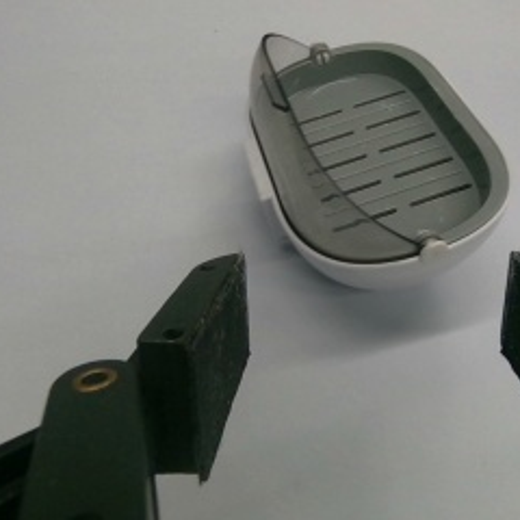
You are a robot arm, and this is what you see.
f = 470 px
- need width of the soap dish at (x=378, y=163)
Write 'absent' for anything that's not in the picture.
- 10.1 cm.
